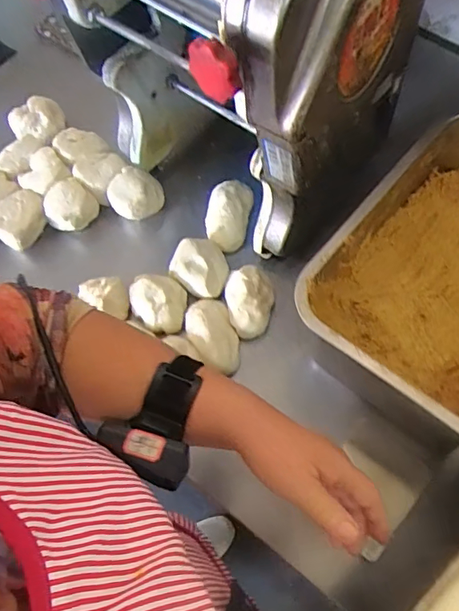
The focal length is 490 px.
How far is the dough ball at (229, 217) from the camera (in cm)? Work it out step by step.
Edges: (237, 180), (221, 250)
Real size: about 9.9 cm
Size in the image = sqrt((237 - 221)^2 + (250 - 180)^2) = 72 px
Distance = focal length * real size / size in the image = 490 * 9.9 / 72 = 67.4 cm
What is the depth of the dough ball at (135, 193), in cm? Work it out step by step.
Edges: (115, 175), (155, 215)
Real size: about 7.8 cm
Size in the image = sqrt((155 - 115)^2 + (215 - 175)^2) = 57 px
Distance = focal length * real size / size in the image = 490 * 7.8 / 57 = 67.1 cm
